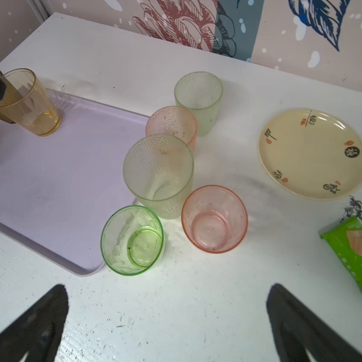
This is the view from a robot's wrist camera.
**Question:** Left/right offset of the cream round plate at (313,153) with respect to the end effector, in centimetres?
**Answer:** 23.5 centimetres to the right

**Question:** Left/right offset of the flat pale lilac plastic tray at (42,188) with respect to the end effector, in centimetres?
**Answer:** 22.0 centimetres to the left

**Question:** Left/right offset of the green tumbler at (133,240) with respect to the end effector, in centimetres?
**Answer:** 5.0 centimetres to the left

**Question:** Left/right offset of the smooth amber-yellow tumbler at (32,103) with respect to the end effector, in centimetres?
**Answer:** 22.5 centimetres to the left

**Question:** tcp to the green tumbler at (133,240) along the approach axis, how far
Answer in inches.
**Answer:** 6.7 inches

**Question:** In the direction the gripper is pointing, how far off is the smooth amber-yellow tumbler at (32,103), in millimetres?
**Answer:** 299 millimetres

